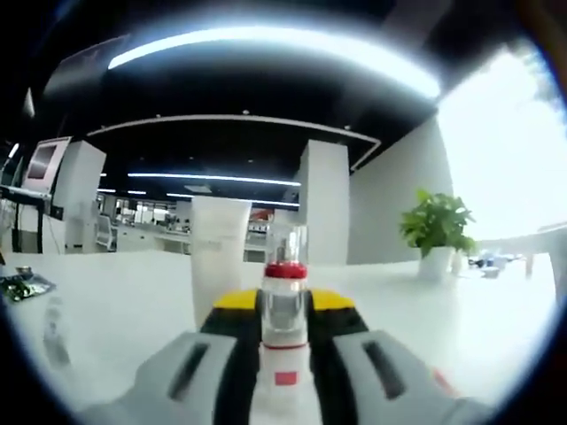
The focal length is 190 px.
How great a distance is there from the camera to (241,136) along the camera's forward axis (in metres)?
3.143

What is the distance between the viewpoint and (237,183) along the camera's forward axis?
466.2cm

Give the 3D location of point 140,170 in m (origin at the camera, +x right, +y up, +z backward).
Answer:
(-3.974, 1.119, -4.011)

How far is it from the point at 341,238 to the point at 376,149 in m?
1.803

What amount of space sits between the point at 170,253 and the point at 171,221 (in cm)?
394.4

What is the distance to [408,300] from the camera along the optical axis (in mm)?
353

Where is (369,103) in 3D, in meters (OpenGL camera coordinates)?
(1.213, 1.492, -2.069)

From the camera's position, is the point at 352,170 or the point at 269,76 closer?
the point at 269,76

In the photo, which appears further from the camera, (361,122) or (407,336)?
(361,122)

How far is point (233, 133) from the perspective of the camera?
302.6 centimetres

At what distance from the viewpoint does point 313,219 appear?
9.471 feet

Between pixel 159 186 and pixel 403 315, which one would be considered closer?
pixel 403 315

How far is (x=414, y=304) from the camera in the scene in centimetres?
32.2

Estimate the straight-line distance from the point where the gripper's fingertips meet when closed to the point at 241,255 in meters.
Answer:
0.068

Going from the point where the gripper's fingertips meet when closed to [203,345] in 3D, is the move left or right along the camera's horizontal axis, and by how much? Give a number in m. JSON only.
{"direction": "left", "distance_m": 0.039}

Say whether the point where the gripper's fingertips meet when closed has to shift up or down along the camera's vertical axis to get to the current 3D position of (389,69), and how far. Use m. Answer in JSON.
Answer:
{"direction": "up", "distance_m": 1.508}

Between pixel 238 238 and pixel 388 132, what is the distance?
3321 mm

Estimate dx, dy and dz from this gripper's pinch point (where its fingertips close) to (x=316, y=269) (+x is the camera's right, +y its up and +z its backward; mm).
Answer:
(166, -253, -797)

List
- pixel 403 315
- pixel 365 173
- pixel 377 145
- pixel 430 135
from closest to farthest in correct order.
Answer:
pixel 403 315
pixel 430 135
pixel 377 145
pixel 365 173

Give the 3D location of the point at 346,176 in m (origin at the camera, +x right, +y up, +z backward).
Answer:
(1.108, 0.582, -3.045)

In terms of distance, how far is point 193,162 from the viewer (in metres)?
4.024

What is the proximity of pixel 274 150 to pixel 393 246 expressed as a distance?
2.765 metres

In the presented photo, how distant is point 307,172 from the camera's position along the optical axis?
3.025 meters

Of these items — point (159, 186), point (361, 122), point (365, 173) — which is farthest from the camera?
point (159, 186)

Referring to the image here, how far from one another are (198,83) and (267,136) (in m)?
1.558

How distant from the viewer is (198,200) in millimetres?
165

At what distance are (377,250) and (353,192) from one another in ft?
4.796
